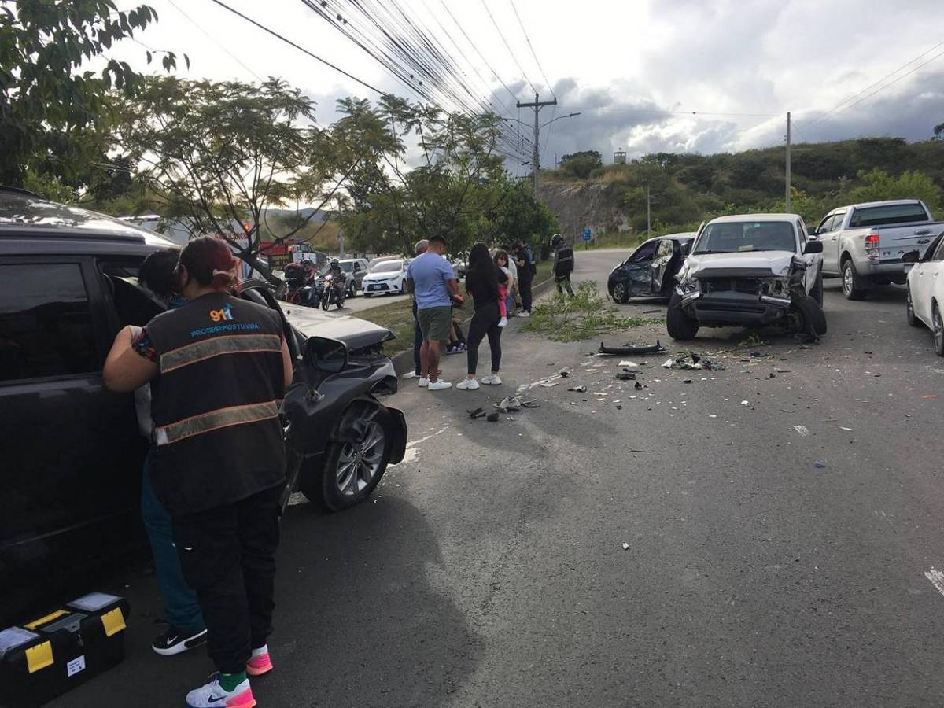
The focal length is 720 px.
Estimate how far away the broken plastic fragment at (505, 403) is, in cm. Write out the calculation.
Endpoints: (494, 406), (520, 403)
True size ≈ 29.3 cm
Size in the image = √((520 − 494)² + (406 − 403)²) = 26 px
Depth = focal length × true size / size in the image = 720 × 29.3 / 26 = 811.4 cm
